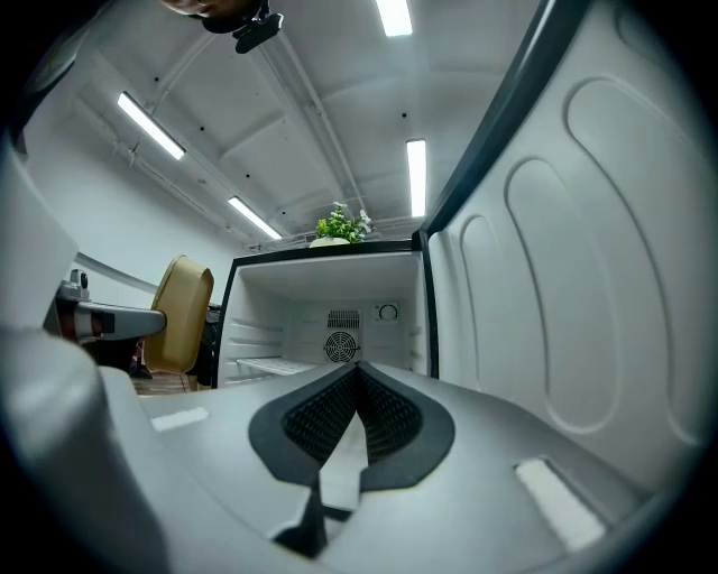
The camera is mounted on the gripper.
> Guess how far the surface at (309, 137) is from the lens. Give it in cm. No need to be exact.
Around 174 cm.
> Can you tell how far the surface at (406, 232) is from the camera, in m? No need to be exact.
Around 3.30 m.
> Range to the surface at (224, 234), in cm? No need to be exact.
Around 317 cm.
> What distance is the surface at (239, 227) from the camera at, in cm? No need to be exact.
Around 317 cm.
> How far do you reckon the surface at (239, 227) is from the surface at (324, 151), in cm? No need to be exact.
Around 250 cm.
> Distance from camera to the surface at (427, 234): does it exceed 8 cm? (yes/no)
Yes.
